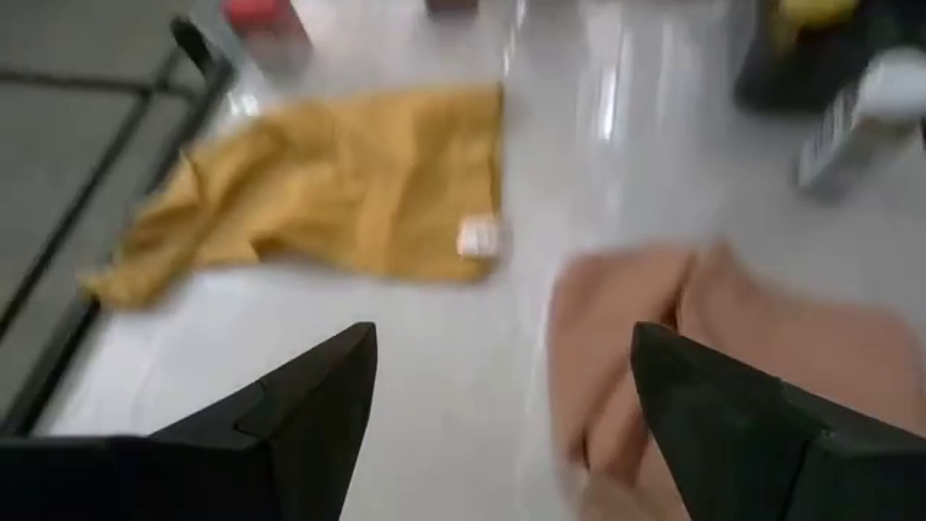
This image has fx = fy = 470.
claw tip to the mustard cloth at column 349, row 181 distance: 397 mm.
